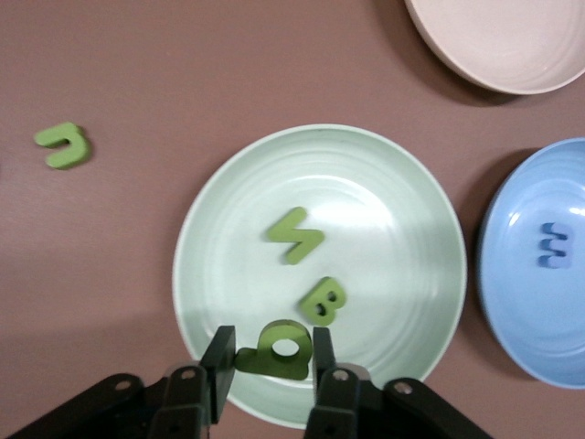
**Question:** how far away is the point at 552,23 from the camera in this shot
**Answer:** By my estimate, the point at 552,23 is 298 millimeters from the camera.

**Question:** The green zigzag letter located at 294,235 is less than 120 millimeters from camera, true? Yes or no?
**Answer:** no

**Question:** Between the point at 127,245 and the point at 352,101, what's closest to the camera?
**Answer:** When the point at 127,245 and the point at 352,101 are compared by distance to the camera, the closer is the point at 127,245.

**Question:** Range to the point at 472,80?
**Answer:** The point at 472,80 appears at a camera distance of 262 millimeters.

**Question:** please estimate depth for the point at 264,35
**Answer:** The range from the camera to the point at 264,35 is 247 millimeters.

